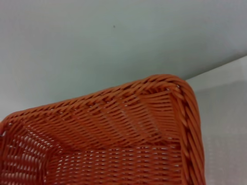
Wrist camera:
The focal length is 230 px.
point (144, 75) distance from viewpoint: 41.2 cm
